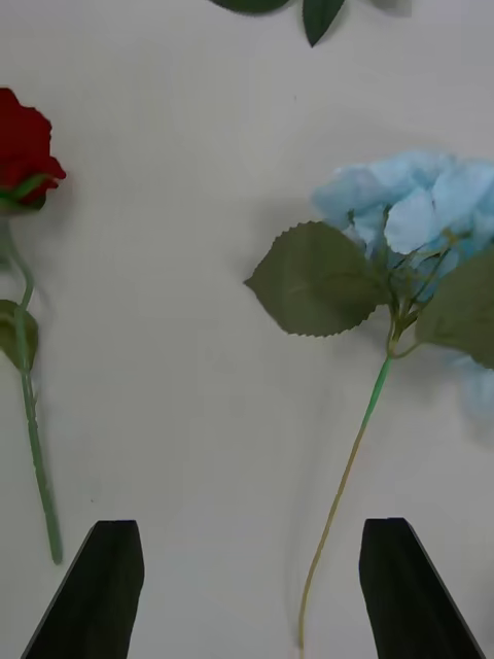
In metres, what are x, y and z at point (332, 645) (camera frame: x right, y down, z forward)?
(0.057, 0.198, 0.252)

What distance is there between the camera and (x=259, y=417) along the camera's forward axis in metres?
0.274

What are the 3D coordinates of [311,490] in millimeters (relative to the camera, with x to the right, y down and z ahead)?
(46, 105, 266)

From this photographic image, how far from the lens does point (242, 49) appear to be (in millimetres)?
314

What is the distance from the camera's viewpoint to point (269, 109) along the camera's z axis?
0.305m

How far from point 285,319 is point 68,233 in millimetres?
173

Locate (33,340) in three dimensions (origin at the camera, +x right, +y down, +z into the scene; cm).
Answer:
(-14.7, 0.7, 28.5)

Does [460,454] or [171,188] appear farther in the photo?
[171,188]

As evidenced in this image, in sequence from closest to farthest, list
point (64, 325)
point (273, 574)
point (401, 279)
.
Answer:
point (401, 279), point (273, 574), point (64, 325)

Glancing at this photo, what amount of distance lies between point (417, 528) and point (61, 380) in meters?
0.260

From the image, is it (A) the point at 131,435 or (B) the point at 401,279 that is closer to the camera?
(B) the point at 401,279

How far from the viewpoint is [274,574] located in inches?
10.23

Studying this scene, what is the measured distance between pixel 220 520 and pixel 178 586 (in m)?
0.050

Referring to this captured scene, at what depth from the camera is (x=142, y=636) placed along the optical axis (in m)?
0.259

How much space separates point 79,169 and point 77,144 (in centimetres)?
2.1

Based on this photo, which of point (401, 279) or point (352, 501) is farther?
point (352, 501)

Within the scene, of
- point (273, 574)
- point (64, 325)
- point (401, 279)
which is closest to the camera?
point (401, 279)

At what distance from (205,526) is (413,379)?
0.170m

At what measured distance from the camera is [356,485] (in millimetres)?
265

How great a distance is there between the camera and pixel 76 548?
268 millimetres

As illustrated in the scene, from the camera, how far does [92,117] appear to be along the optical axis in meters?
0.312

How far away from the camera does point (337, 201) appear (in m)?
0.242

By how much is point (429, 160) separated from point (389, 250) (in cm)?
5.0
